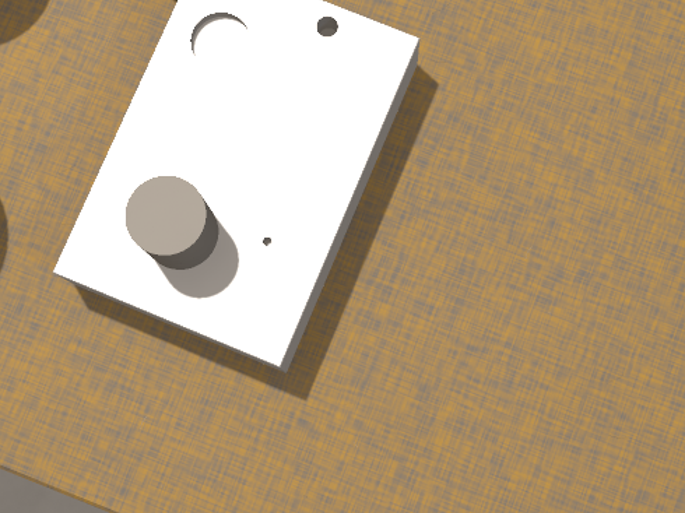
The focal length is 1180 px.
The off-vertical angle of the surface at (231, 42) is 90 deg.
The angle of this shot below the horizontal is 80 deg.
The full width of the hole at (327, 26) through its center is 1 cm.
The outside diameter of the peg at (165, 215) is 4 cm.
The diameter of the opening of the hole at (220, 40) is 3 cm.
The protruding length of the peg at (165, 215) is 4 cm.
